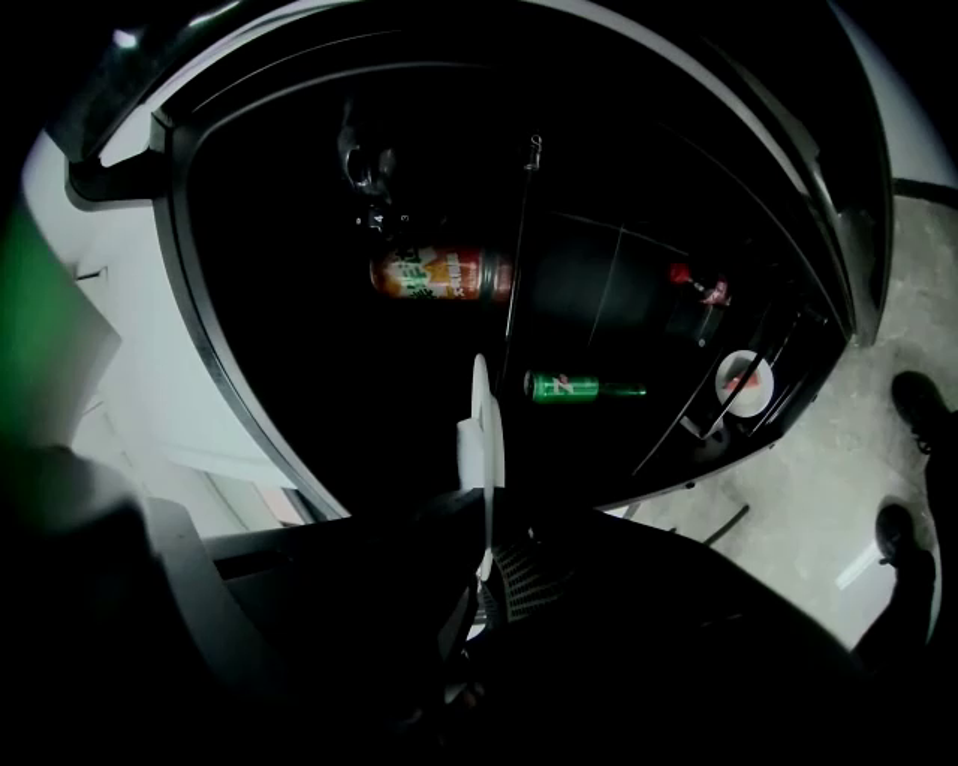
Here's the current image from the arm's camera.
Find the depth of the green drink container. [centimeters]
Answer: 33.7
For my lab report, what is the width of the orange-labelled can, in centimeters?
Answer: 5.1
What's the camera's distance to the orange-labelled can, in centimeters?
Answer: 20.0
